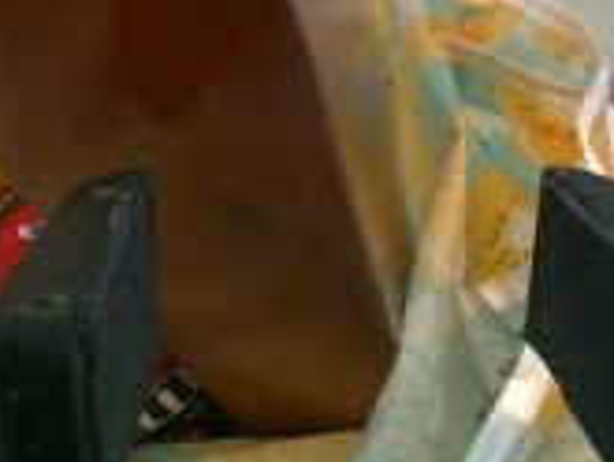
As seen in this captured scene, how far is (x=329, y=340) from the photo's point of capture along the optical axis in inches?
6.22

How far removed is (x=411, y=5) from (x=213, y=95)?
14.8 centimetres

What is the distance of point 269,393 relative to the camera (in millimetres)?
184

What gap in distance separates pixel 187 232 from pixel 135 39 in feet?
0.133

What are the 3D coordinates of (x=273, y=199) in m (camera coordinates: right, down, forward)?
(-0.004, -0.004, 0.101)

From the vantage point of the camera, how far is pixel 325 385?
0.178 m

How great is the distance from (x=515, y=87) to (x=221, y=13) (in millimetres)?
177

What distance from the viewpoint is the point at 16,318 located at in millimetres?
65

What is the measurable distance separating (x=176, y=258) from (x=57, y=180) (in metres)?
0.027

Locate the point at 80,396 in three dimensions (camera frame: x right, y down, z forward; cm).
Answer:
(-1.9, 1.4, 6.8)

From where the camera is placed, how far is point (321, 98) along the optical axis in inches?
3.45

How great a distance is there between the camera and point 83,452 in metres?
0.069

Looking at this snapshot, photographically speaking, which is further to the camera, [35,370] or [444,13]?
[444,13]

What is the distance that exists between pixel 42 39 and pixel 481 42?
0.188 meters

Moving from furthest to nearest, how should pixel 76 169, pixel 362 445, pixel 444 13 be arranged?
pixel 444 13 → pixel 362 445 → pixel 76 169

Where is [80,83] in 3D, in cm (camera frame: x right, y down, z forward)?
(-2.3, -1.5, 8.3)

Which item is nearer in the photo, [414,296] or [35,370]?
[35,370]

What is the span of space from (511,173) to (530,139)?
13mm

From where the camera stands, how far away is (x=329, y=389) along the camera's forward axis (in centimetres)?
17.9

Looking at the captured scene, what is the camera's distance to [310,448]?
196 mm

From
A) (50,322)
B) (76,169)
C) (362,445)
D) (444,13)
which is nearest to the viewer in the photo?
(50,322)

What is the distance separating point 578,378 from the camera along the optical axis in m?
0.087
